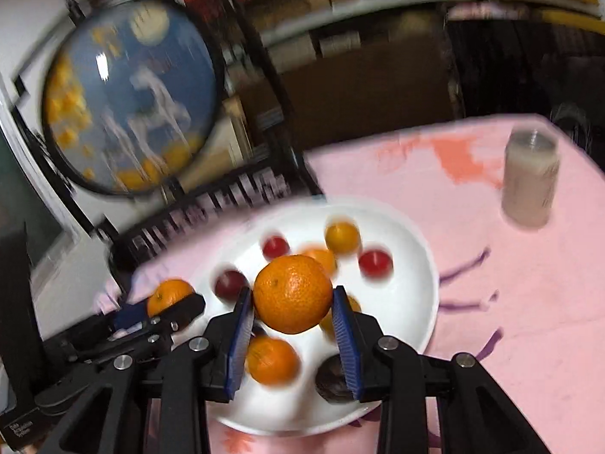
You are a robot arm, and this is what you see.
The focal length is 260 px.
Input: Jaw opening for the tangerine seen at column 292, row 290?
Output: 3.6 centimeters
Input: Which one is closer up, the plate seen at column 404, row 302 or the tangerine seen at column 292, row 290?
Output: the tangerine
